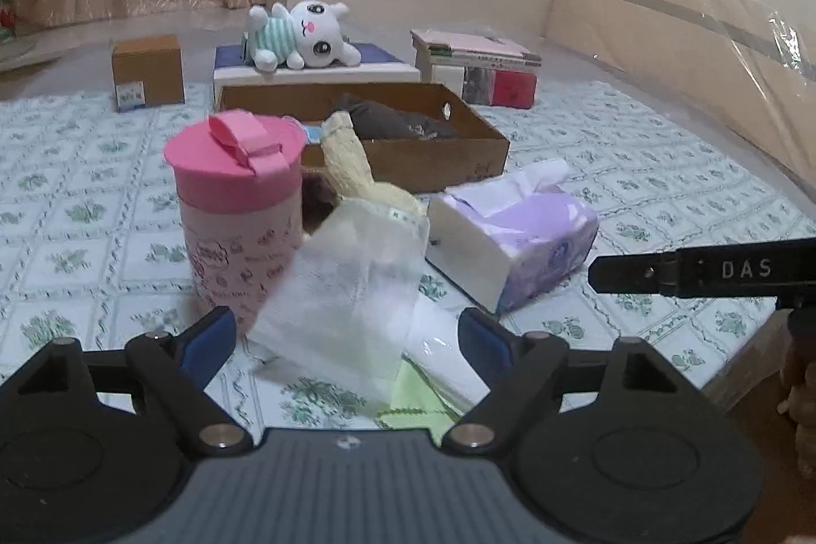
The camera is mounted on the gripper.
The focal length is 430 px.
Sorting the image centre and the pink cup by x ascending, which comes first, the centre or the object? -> The object.
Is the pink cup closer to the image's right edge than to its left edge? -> No.
